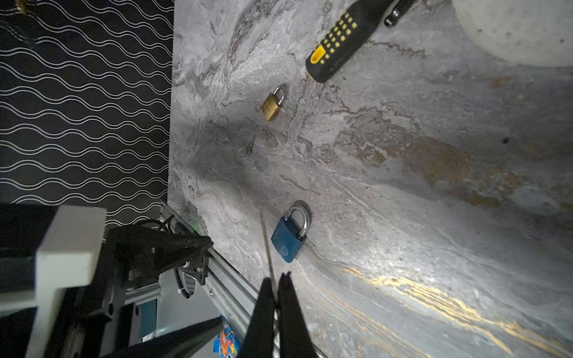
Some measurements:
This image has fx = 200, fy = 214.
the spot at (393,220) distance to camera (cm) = 15.9
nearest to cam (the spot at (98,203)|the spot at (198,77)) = spot at (198,77)
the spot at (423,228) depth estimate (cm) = 14.5
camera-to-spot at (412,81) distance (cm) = 14.9
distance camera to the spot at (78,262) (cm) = 10.1
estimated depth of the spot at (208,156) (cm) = 41.8
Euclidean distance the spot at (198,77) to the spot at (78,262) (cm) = 44.4
